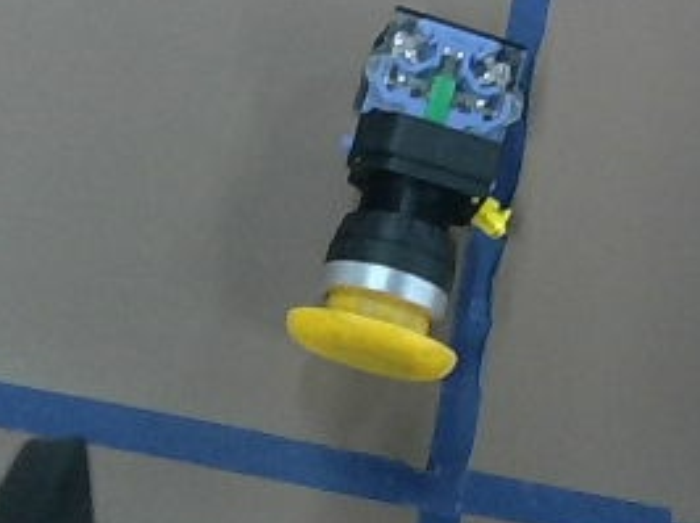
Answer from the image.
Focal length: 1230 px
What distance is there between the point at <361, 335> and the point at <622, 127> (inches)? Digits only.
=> 3.8
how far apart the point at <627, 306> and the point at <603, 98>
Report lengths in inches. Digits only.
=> 2.1
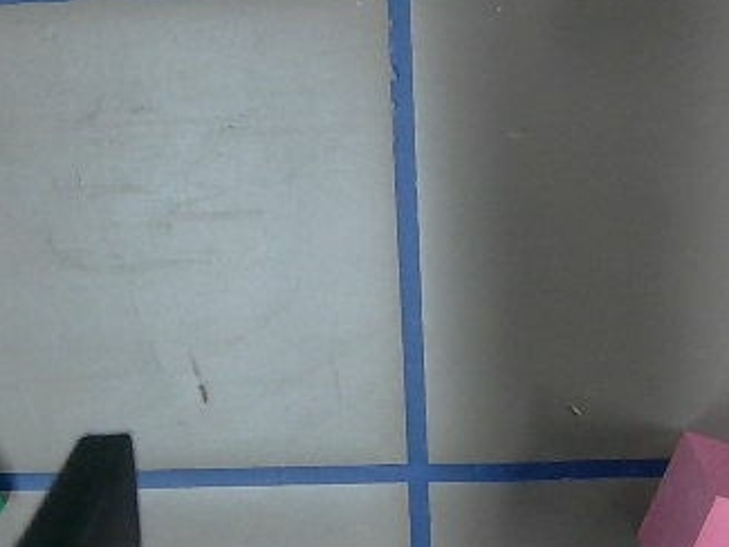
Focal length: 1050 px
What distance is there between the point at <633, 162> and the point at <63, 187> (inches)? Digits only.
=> 10.1
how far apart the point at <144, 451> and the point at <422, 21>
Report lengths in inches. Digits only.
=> 9.7
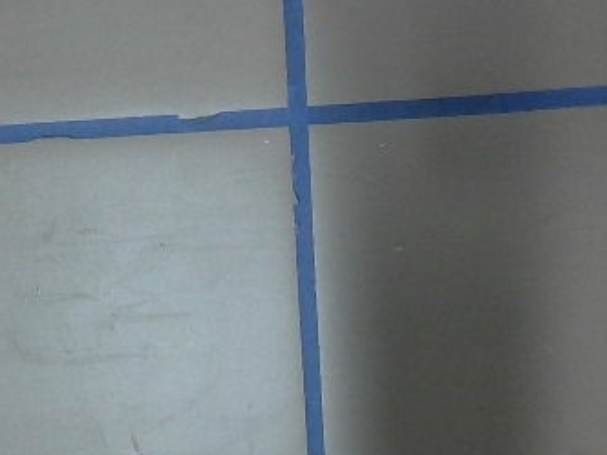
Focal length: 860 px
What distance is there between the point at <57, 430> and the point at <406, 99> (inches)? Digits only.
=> 10.6
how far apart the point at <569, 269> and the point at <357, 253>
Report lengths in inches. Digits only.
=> 4.5
